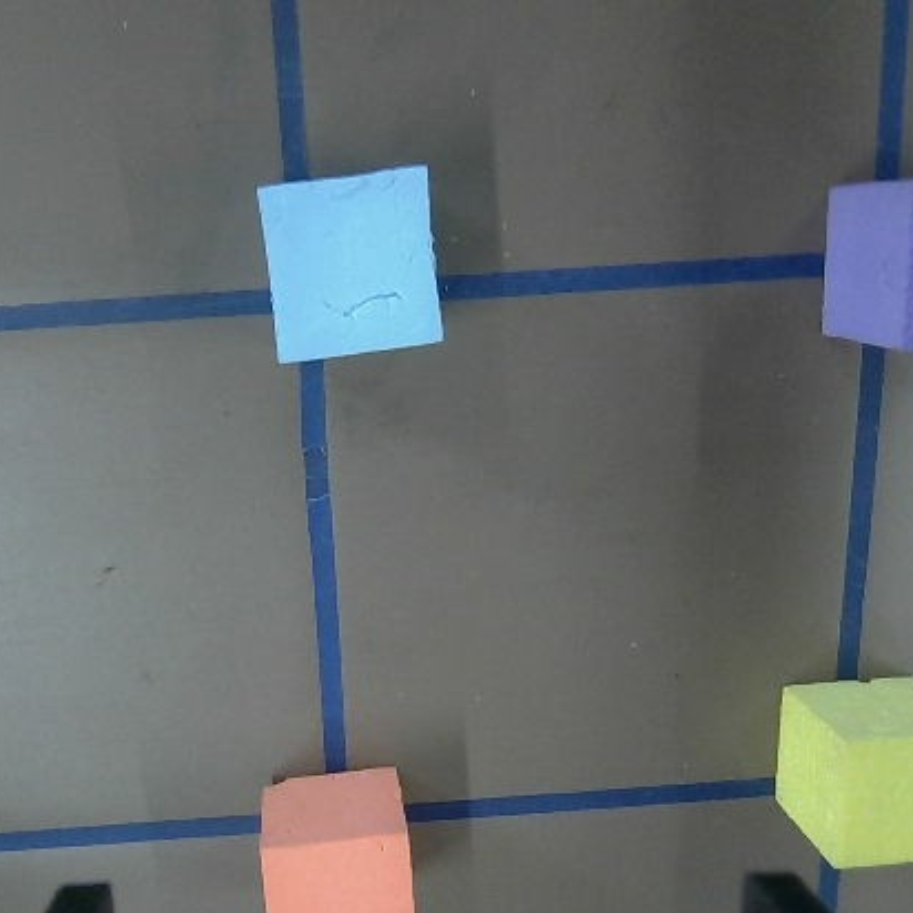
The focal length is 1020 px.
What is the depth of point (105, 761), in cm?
46.8
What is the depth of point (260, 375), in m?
0.424
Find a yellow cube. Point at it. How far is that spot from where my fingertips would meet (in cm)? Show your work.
Where the fingertips would meet: pixel (424, 910), depth ≈ 16.0 cm
Yellow cube: pixel (880, 776), depth ≈ 41.7 cm
Forward = object depth - fingertip depth = 41.7 - 16.0 = 25.7 cm
Right of the fingertips ≈ 20.4 cm
Down from the fingertips ≈ 4.3 cm
Total distance = √(forward² + right² + down²) = √(25.7² + 20.4² + 4.3²) = 33.1 cm
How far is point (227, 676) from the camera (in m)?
0.459
